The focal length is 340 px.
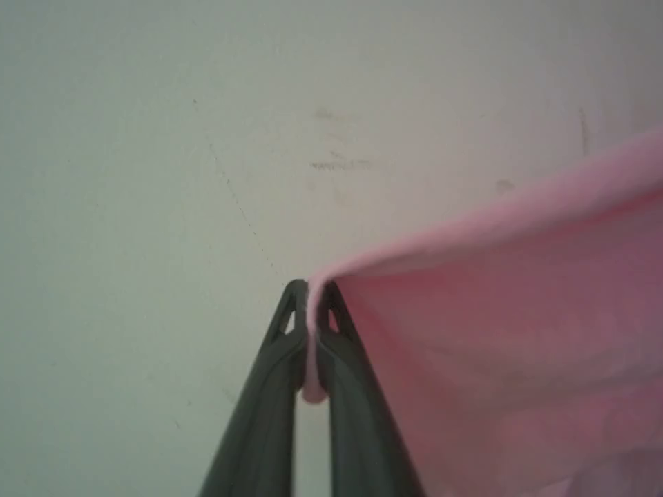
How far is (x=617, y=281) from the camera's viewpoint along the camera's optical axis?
0.502ft

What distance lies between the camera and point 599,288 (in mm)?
153

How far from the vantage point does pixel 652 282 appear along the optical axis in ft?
0.505

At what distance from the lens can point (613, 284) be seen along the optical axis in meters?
0.153

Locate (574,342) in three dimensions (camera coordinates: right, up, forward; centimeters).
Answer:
(10.9, -4.2, 15.3)

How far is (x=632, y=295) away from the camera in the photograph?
0.154 meters

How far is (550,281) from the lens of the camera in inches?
5.98

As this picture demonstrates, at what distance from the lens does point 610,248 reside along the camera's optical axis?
0.498 ft

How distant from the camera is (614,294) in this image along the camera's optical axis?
15.3 cm

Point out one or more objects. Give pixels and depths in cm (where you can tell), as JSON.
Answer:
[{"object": "wall", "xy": [90, 207]}, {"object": "garment", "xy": [538, 330], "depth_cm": 15.1}]
